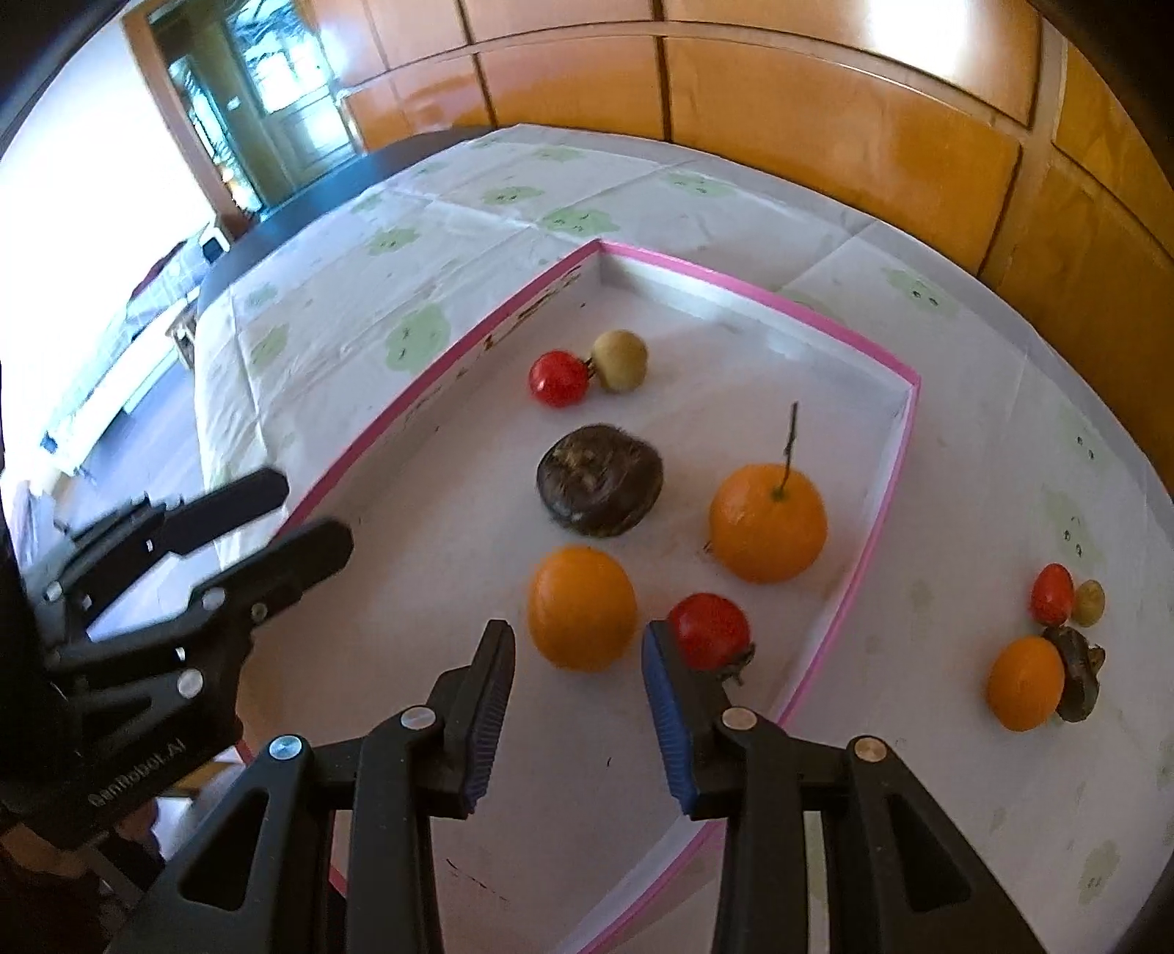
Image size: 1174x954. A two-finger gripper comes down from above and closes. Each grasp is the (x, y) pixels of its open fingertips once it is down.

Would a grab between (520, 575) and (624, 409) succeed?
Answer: Yes

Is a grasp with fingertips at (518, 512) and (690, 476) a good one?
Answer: Yes

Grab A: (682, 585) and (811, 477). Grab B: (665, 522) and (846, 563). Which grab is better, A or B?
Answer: A

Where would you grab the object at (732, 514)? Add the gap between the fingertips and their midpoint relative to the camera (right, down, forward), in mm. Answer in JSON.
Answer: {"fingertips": [[737, 456], [773, 630]], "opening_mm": 69, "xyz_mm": [64, 9, 152]}

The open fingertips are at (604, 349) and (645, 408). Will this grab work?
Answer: Yes

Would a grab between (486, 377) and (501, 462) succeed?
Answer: No

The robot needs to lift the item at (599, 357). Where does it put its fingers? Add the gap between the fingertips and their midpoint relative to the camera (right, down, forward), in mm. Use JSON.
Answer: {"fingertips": [[583, 345], [610, 429]], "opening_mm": 55, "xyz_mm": [8, -59, 199]}

